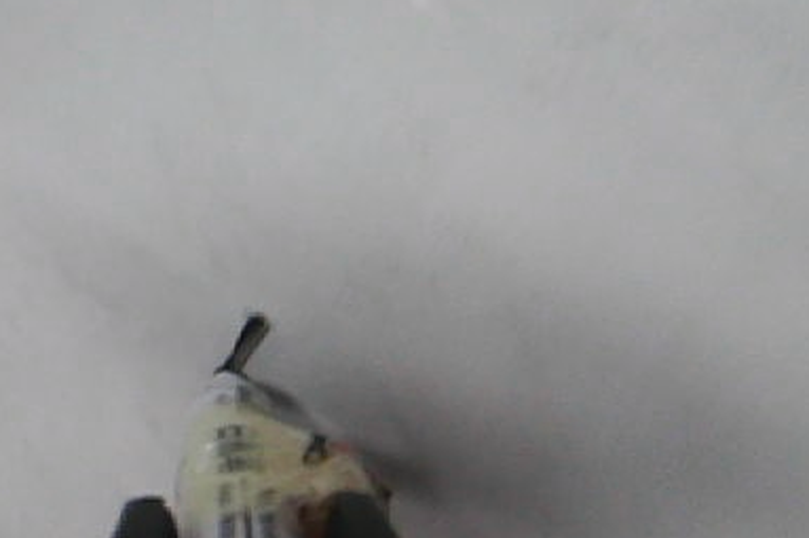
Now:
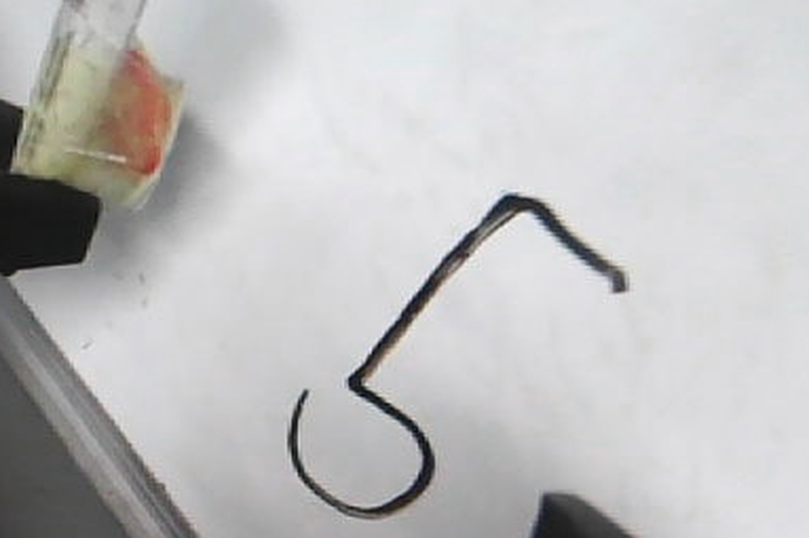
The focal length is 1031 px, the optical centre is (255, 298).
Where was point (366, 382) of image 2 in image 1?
out of view
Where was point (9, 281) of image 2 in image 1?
out of view
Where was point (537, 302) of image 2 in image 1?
hidden
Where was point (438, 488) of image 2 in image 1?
out of view
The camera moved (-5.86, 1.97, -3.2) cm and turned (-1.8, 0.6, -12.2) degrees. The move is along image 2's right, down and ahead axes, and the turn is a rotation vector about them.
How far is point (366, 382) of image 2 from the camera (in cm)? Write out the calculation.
Match in image 1: out of view, so can't triangulate
Depth by eye: about 25.7 cm
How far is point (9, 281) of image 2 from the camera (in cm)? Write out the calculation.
Match in image 1: out of view, so can't triangulate
Depth by eye: about 34.3 cm
